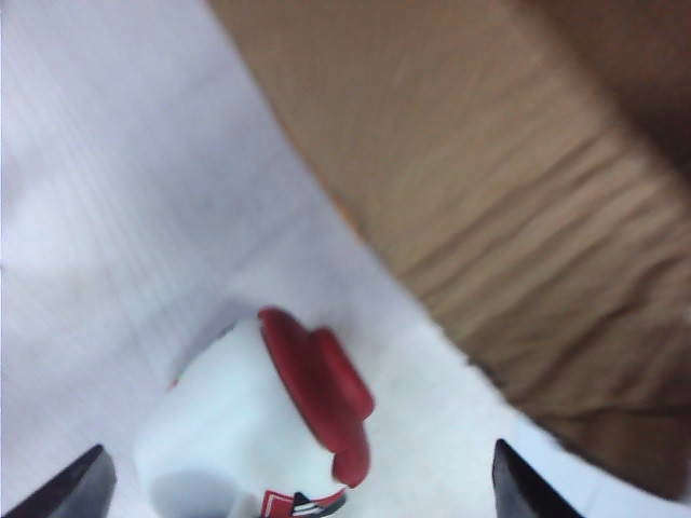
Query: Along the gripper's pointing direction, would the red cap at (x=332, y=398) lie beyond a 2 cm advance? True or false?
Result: True
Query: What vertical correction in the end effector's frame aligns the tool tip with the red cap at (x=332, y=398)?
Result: 4.2 cm down
